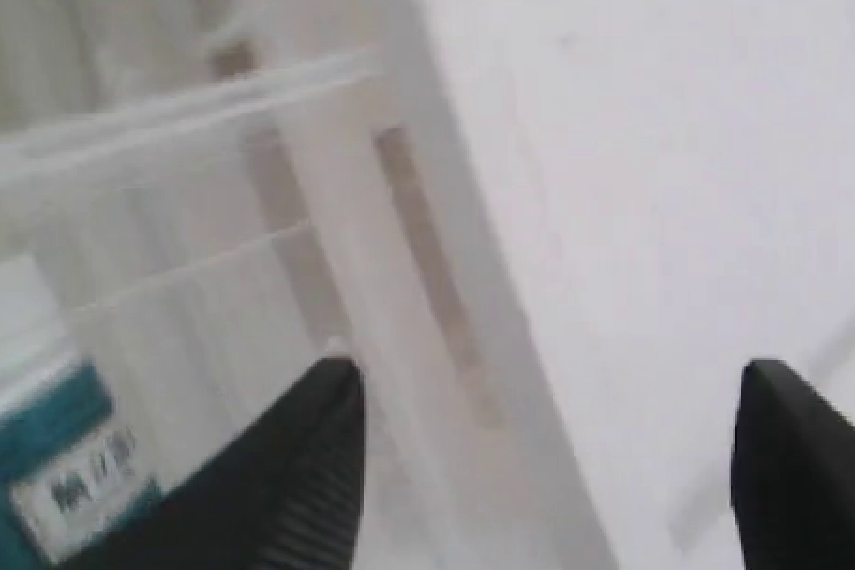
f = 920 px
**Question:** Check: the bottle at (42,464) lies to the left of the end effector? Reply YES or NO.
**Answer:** YES.

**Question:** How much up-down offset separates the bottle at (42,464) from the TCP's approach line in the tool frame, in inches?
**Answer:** 1.6 inches down.

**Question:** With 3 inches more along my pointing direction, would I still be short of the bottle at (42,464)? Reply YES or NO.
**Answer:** NO.

